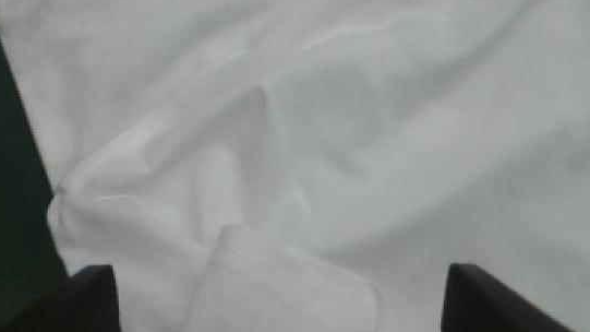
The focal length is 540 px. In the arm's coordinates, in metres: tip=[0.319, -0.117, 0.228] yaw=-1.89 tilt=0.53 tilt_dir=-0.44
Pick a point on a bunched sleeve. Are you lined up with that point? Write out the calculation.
Bunched sleeve: at (264, 328)
Where the gripper would land: (267, 275)
Error right in the picture ≈ -0.002 m
Error up in the picture ≈ -0.021 m
Picture right, in the arm's axes = (cos(yaw), sin(yaw)) = (cos(-1.89), sin(-1.89)) = (-0.314, -0.949)
Picture up, in the arm's axes = (-sin(yaw), cos(yaw)) = (0.949, -0.314)
Move = error right · picture right + error up · picture up = -0.002 · (-0.314, -0.949) + (-0.021) · (0.949, -0.314) = (-0.019, 0.008) m
Goal = tip + move = (0.319, -0.117) + (-0.019, 0.008) = (0.300, -0.109) m
Distance to move = √((-0.019)² + 0.008²) = 0.021 m
Lined up (within 0.02 m)? 0.021 ≥ 0.02, so no
